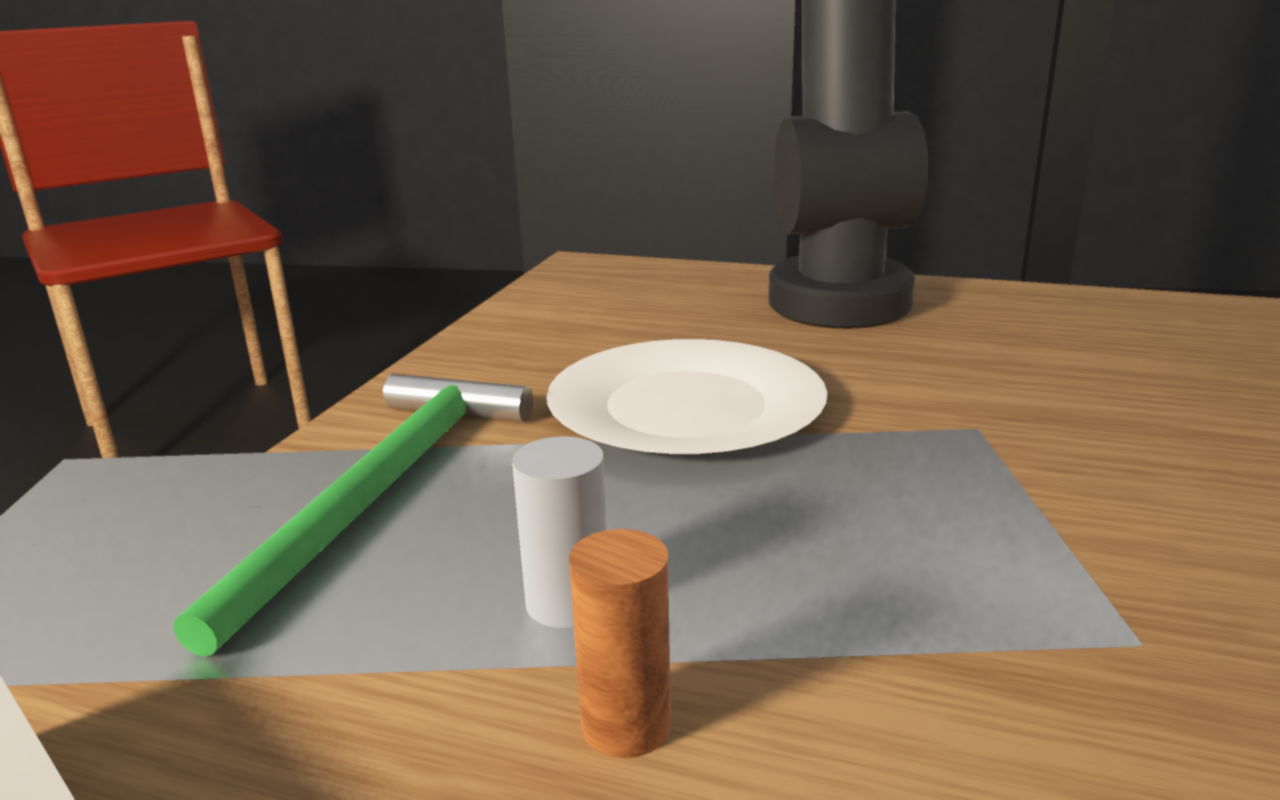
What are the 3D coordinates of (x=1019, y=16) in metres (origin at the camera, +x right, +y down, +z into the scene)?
(1.051, -1.062, 2.666)

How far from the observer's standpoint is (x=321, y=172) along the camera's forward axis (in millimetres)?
3238

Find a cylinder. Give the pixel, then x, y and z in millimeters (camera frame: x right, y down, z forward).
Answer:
(622,641), at (-7, 96, 382)

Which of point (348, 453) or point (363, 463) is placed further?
point (348, 453)

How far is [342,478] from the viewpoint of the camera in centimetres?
58.6

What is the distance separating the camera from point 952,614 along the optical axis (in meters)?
0.489

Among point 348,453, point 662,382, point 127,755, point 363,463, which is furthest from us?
point 662,382

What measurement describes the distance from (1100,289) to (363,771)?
83.1 cm

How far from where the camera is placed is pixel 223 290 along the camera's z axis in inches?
123.88

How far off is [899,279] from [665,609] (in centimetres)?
57.6

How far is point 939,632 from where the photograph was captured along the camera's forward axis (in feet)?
1.564

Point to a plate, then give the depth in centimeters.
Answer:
[686,396], 73.4 centimeters

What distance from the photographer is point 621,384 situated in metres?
0.757

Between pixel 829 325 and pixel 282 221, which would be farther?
pixel 282 221

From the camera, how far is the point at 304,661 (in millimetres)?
471

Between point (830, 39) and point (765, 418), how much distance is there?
0.351 m

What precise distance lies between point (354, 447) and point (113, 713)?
10.49 inches

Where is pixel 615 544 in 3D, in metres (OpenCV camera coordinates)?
(-0.010, 0.060, 0.397)

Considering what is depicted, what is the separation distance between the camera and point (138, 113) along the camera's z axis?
2.079 meters
